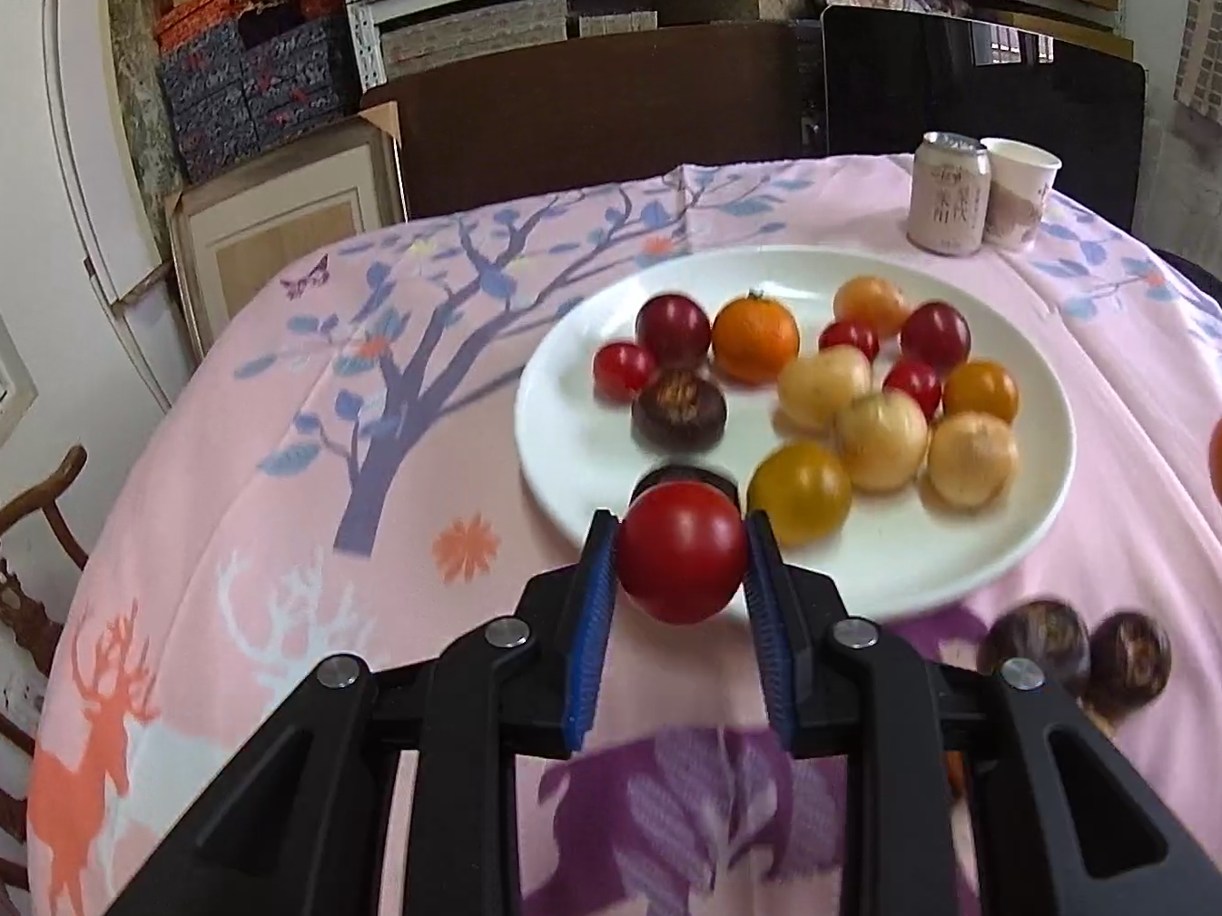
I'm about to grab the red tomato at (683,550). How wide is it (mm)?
I'd say 26 millimetres.
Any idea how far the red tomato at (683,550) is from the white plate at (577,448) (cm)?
Roughly 14.8 centimetres in a straight line.
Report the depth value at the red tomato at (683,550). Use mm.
About 106 millimetres from the camera.
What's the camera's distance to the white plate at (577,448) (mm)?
I'd estimate 246 millimetres.
